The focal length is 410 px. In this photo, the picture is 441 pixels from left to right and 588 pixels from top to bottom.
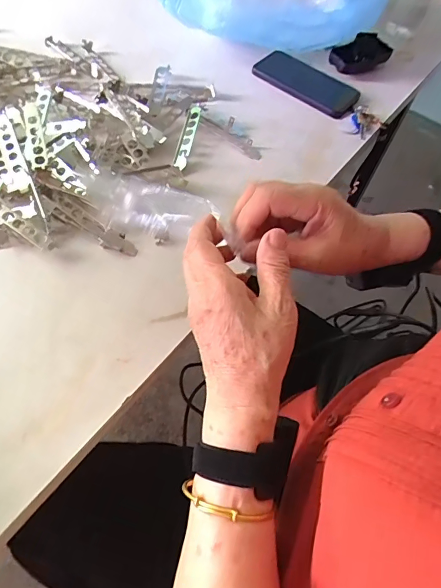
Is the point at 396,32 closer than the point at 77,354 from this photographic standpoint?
No

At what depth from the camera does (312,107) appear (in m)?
0.596

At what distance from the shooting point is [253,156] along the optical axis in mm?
551

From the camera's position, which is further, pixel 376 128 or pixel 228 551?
pixel 376 128

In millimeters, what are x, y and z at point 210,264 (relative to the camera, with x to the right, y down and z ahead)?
(-7, -22, 298)

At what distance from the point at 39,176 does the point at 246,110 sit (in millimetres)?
322

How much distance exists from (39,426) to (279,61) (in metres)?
0.604

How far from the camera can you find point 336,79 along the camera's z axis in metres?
0.625

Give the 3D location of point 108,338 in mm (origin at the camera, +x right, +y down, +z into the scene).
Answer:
(-110, 44, 402)

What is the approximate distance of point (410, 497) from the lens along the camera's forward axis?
206 millimetres

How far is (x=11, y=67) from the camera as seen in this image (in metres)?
0.584

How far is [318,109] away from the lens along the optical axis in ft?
1.959

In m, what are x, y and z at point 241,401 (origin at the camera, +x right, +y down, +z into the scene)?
(0.015, 0.073, 0.279)

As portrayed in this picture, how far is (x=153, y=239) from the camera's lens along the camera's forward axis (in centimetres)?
46.0

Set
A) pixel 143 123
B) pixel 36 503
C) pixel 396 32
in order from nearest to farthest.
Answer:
1. pixel 36 503
2. pixel 143 123
3. pixel 396 32

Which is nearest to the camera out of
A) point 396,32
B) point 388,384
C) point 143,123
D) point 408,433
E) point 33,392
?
point 408,433

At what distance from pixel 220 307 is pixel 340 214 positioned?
0.132 metres

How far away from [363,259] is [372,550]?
0.218 metres

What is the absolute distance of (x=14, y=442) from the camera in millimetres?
354

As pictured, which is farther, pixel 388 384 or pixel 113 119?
pixel 113 119

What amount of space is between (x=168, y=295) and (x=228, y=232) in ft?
0.383

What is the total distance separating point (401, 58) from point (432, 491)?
71.0cm

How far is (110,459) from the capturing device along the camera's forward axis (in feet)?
1.907
